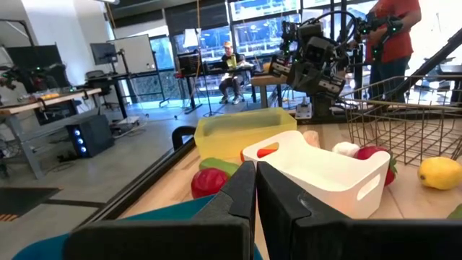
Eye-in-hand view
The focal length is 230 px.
Distance from the jaw tips to the yellow lemon at pixel (440, 170) along the approach axis?
=> 0.192 m
The yellow lemon at pixel (440, 170): left or right of the hand?
=> right
